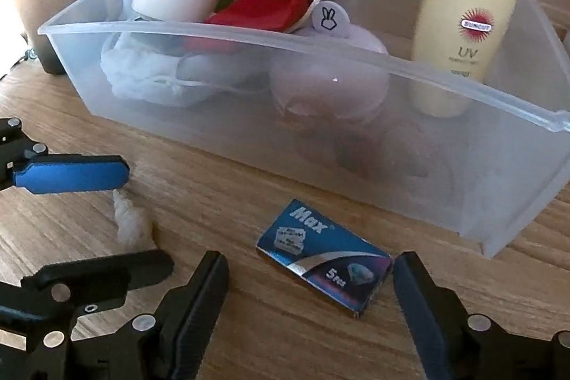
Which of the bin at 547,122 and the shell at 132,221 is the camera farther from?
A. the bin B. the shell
B
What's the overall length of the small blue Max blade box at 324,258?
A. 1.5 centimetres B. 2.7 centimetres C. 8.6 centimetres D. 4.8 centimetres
D
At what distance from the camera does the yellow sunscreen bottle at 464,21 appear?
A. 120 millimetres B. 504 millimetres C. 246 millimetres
A
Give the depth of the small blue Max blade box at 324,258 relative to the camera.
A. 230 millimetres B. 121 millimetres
B
